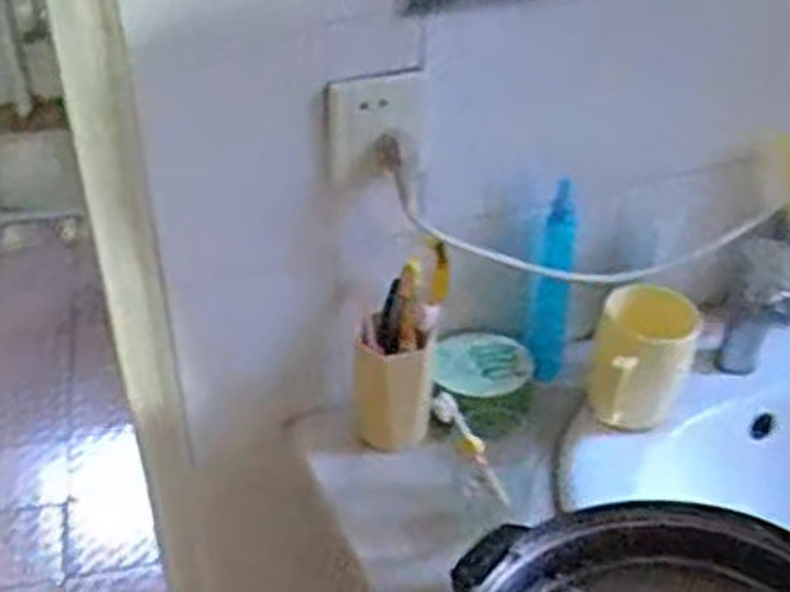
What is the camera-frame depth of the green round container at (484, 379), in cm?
97.8
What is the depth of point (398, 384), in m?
0.912
